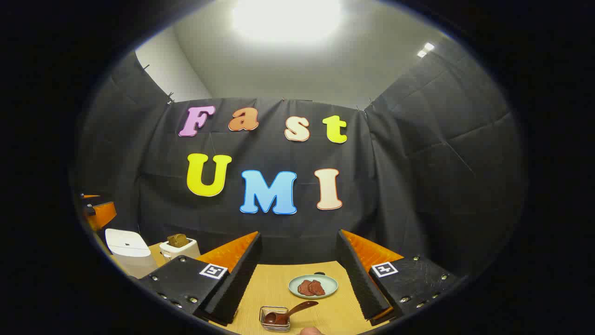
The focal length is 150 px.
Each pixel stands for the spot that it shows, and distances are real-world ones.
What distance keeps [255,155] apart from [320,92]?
2098 mm

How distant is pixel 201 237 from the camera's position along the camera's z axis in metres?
0.747

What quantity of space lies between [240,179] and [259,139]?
340 mm

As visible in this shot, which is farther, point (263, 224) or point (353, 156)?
point (353, 156)

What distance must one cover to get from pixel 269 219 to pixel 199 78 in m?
2.951

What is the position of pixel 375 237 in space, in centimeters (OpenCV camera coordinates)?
(49.9, 48.9, 78.4)

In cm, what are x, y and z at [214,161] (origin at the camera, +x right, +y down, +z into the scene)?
(-55.9, -6.3, 90.2)

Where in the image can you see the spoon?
[290,311]

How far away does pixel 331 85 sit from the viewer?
2.119m

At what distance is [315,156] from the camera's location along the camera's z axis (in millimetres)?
1019

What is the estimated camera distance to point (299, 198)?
2.989ft

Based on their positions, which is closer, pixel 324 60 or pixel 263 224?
pixel 263 224

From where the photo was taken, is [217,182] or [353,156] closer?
[217,182]

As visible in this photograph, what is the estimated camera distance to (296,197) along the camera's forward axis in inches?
35.90

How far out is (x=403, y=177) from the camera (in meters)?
0.723

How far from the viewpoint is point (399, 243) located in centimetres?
59.7

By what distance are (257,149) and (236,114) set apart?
15.42 inches

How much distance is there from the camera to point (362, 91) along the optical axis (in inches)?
82.54
